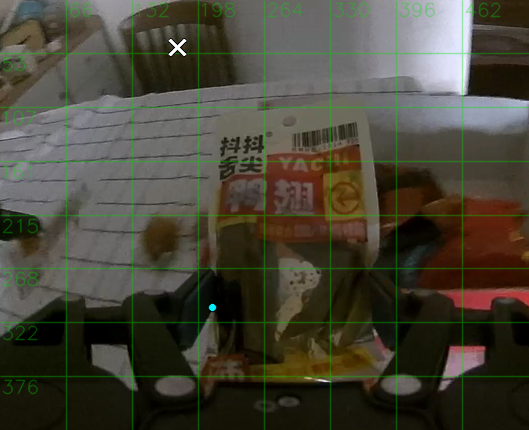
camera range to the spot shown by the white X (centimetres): 122.3
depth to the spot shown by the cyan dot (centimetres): 12.6
